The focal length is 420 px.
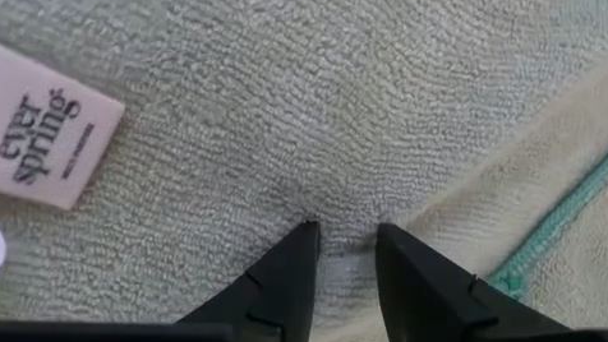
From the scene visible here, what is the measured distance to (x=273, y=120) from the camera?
9.2 cm

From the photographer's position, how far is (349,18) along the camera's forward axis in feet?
0.286

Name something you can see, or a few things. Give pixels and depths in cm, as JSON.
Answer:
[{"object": "stitched teal hem", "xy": [577, 199], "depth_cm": 13.5}, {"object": "white tag", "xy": [8, 114], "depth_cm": 7.5}]

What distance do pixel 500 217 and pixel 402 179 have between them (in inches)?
1.62

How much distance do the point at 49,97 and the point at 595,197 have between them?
0.159 m

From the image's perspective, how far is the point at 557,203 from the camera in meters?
0.133

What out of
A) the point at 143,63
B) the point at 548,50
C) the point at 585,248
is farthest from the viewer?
the point at 585,248

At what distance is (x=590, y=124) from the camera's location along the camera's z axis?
125mm

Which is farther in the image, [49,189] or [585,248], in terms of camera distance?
[585,248]

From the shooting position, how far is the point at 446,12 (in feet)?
0.310

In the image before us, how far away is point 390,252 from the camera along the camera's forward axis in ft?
0.292

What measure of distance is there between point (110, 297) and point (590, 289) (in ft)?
0.527

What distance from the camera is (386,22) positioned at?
0.296 ft

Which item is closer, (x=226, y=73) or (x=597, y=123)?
(x=226, y=73)

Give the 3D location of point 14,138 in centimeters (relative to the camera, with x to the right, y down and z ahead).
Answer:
(-5.4, -0.6, 7.7)

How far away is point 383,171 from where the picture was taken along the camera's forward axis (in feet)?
0.338

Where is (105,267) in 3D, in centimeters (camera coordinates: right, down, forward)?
(-4.4, 2.1, 9.2)
